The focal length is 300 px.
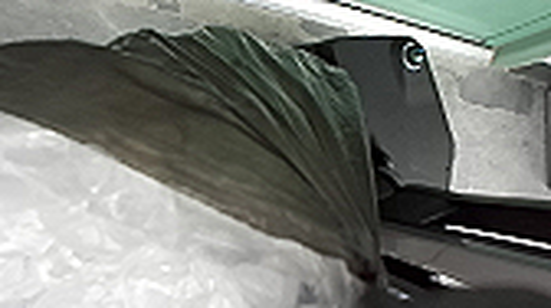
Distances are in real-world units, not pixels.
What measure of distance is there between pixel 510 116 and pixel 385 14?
799mm

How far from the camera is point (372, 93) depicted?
1.752 feet

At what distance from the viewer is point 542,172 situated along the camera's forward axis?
1.332 metres

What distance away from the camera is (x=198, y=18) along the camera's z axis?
0.737 metres

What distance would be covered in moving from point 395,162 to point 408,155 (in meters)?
0.035

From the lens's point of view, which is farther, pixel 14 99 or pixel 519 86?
pixel 519 86

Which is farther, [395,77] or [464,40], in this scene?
[464,40]

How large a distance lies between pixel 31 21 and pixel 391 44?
723mm

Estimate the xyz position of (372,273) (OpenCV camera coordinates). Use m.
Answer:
(0.043, 0.053, 0.131)

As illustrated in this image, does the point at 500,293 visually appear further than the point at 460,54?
No

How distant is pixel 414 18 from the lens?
43.35 inches

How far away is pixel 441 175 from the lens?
23.04 inches

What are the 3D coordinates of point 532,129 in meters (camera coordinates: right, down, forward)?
(1.128, -0.108, 1.304)

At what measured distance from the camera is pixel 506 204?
358 millimetres

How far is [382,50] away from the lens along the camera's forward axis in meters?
0.550

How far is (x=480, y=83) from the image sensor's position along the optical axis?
131.9cm

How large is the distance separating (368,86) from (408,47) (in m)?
0.113
